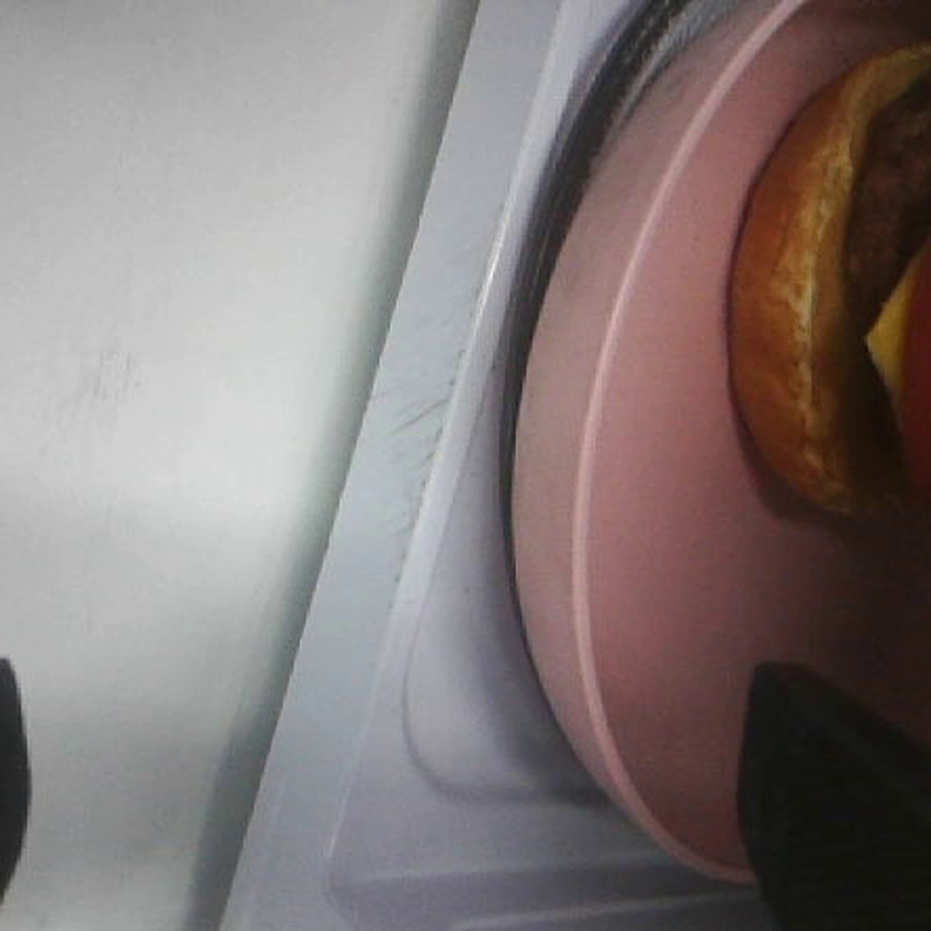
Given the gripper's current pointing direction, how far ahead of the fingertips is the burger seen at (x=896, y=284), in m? 0.101 meters.
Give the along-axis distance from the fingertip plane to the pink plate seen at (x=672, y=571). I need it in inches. 4.5 inches.
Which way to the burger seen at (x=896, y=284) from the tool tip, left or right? Right.
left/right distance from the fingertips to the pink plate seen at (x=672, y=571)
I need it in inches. 2.7 inches right.
